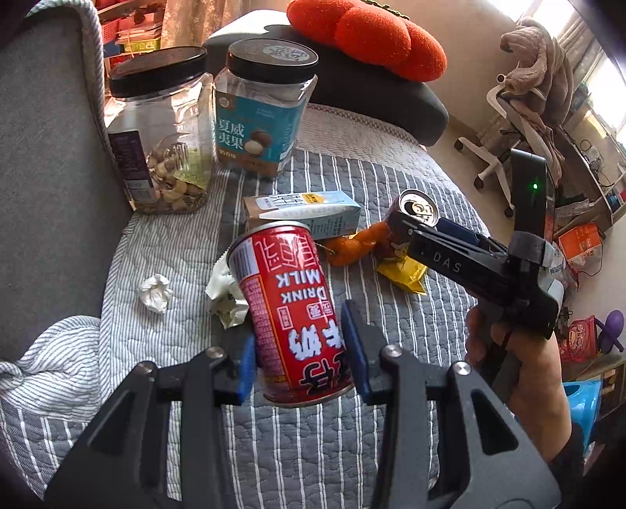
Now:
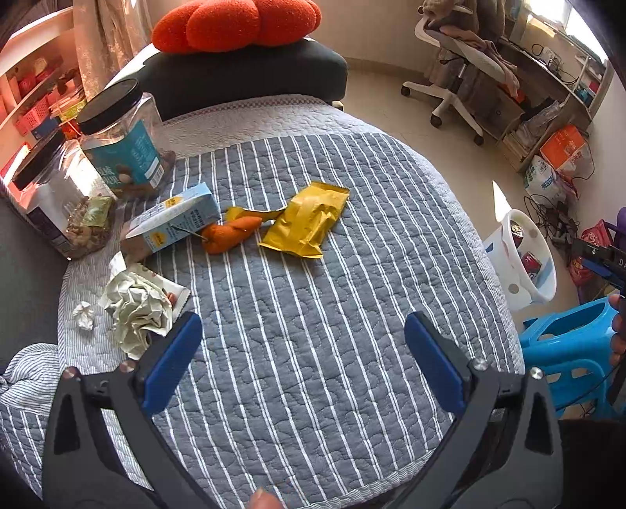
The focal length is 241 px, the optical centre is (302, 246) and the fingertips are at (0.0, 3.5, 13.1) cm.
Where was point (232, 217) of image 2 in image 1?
[359, 235]
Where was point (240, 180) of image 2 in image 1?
[362, 199]
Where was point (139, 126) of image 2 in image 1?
[303, 103]
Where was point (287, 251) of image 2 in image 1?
[398, 283]
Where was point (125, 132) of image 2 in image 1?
[294, 103]
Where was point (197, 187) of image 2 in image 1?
[339, 194]
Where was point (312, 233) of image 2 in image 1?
[419, 272]
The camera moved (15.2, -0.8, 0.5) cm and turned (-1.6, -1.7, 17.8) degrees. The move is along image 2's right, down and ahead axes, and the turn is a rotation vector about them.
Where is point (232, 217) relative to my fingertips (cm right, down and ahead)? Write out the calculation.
In image 1: (359, 235)
Lens distortion: small
Without the rotation = (359, 235) rotated by (1.6, 1.7, -17.8) degrees = (359, 210)
Disparity in x = 359 − 232 = 127 px
Pixels from centre = 359 − 302 = 57 px
Depth = (focal length × move right − pixels from centre × move ahead) ÷ disparity = (241 × 15.2 − 57 × 0.5) ÷ 127 = (3663.2 − 28.5) ÷ 127 = 3634.7 ÷ 127 = 28.6 cm
Right of the camera ≈ -8.6 cm
Down from the camera ≈ -3.6 cm
Offset = (right, down, depth) − fingertips = (-8.6, -3.6, 28.6) − (0.0, 3.5, 13.1) = (-8.6, -7.1, 15.5) cm
Between the fingers? no
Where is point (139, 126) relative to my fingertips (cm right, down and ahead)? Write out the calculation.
In image 1: (303, 103)
Lens distortion: too large to triangulate
Depth by eye ≈ 20.8 cm
Right of the camera ≈ -19.0 cm
Down from the camera ≈ -14.0 cm
Offset = (right, down, depth) − fingertips = (-19.0, -14.0, 20.8) − (0.0, 3.5, 13.1) = (-19.0, -17.5, 7.7) cm
Between the fingers? no
